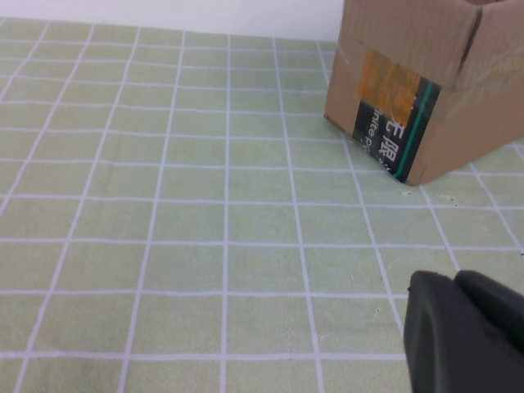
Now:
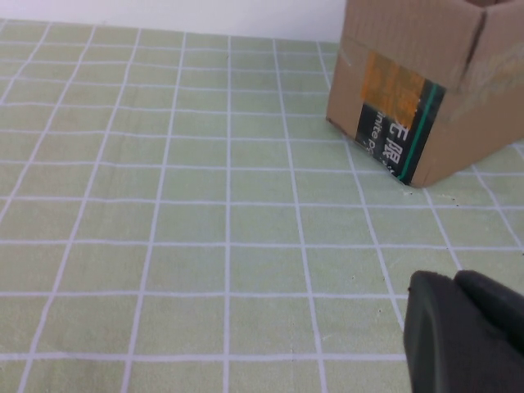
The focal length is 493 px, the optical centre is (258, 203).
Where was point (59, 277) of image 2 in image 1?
[56, 276]
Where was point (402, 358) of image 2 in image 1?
[399, 357]
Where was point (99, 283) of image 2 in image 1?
[96, 282]
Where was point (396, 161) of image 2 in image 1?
[392, 159]
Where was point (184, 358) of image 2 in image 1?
[181, 357]
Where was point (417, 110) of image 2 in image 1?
[412, 107]
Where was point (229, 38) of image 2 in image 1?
[229, 36]
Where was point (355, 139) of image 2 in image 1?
[352, 137]
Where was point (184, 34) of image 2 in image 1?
[183, 33]
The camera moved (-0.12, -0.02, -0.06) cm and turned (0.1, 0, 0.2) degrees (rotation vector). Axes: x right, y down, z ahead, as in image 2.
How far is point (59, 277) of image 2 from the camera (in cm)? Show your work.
Match in image 1: (56, 276)
Lens distortion: small
With the camera's turn undone = (56, 276) rotated by (-0.1, 0, -0.2) degrees = (56, 278)
Disparity in x = 56 - 59 = -3 px, too small to triangulate
Estimated depth: about 32.3 cm
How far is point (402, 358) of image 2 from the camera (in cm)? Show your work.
Match in image 1: (399, 357)
Lens distortion: small
With the camera's turn undone = (399, 357) rotated by (-0.1, 0, -0.2) degrees = (400, 357)
Disparity in x = 400 - 402 = -2 px, too small to triangulate
Estimated depth: about 27.7 cm
